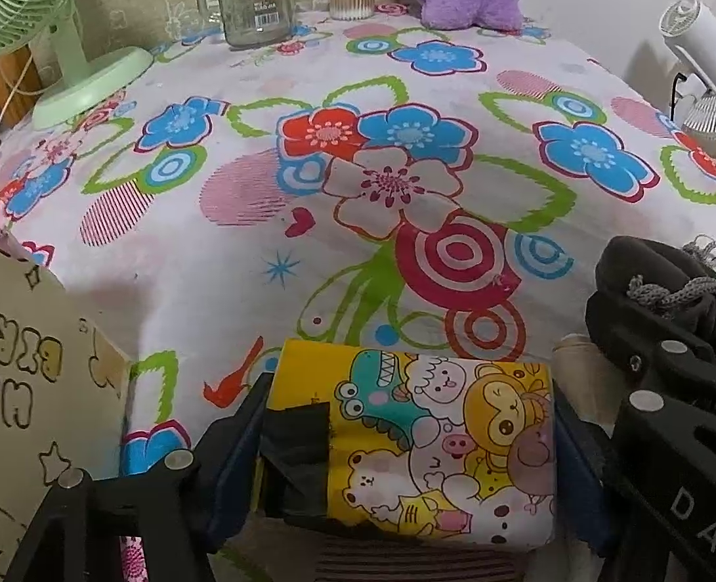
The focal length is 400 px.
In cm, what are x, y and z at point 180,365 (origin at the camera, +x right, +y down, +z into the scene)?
(-6.8, 2.9, 14.3)

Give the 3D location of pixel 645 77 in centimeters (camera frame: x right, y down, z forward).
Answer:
(54.7, -41.5, 55.3)

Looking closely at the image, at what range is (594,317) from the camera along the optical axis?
0.12m

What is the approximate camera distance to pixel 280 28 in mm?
346

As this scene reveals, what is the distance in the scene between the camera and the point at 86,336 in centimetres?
11.2

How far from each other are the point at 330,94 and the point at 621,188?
0.20 m

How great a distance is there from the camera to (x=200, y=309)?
0.16 m

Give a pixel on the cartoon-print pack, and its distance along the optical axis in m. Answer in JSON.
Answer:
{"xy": [420, 446], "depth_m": 0.091}

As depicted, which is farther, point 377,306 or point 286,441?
point 377,306

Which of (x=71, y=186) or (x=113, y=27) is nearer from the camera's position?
(x=71, y=186)

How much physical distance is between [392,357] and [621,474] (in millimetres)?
64

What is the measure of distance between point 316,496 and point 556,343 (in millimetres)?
99

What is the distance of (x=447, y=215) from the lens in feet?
0.58

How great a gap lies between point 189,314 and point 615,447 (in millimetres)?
153

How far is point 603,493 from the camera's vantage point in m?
0.06

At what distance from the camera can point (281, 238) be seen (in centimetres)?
17.8

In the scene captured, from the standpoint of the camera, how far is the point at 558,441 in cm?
8.5

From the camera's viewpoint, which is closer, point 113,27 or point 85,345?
point 85,345
